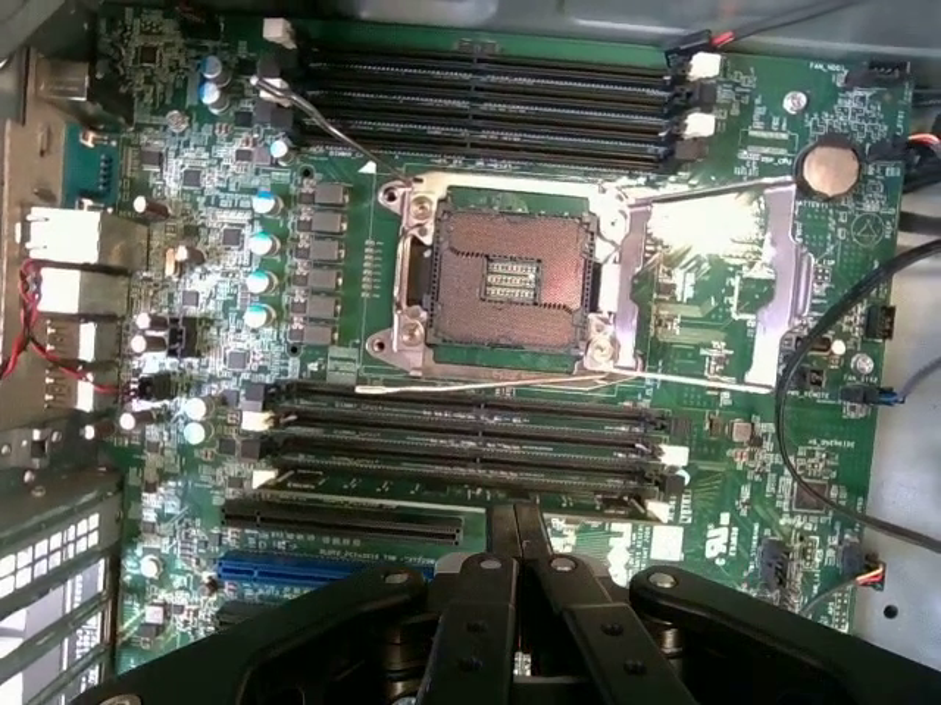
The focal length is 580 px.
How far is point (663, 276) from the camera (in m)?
0.214
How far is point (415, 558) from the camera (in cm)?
22.2
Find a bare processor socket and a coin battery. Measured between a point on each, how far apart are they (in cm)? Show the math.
Bare processor socket: pixel (500, 279), depth ≈ 21.5 cm
Coin battery: pixel (828, 165), depth ≈ 20.8 cm
Difference in the image plane ≈ 12.6 cm
Depth difference = 21.5 - 20.8 = 0.7 cm
Straight-line distance = √(difference in the image plane² + depth difference²) = √(12.6² + 0.7²) = 12.6 cm
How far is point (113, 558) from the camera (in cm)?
22.1
